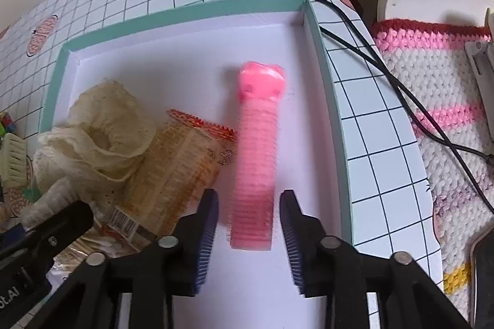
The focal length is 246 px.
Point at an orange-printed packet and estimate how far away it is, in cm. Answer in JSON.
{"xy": [178, 165], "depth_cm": 13.9}
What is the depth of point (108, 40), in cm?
19.3
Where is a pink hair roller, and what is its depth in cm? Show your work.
Location: (256, 153)
Edge pixels: (235, 155), (277, 157)
Apparent size = sqrt((277 - 235)^2 + (157 - 155)^2) = 42 px
Physical size: about 2.3 cm
Depth = focal length * physical size / apparent size = 246 * 2.3 / 42 = 13.5 cm
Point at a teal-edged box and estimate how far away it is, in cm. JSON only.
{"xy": [333, 130], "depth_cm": 14.2}
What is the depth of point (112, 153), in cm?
13.6
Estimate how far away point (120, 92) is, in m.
0.161
